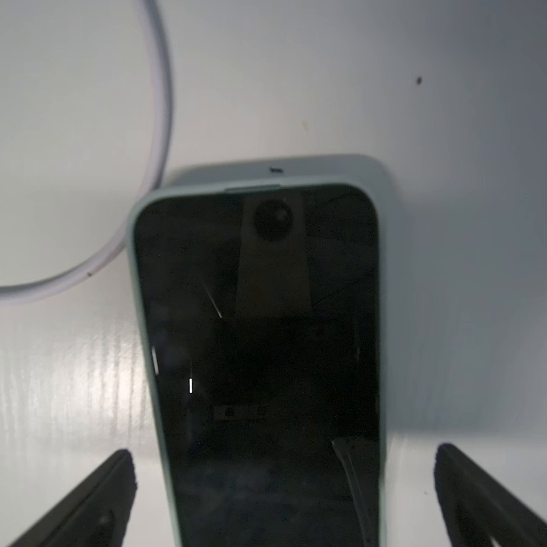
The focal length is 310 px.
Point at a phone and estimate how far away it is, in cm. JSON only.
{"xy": [255, 259], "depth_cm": 9.1}
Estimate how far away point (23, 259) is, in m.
0.097
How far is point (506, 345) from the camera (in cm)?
10.9
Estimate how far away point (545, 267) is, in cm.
10.3
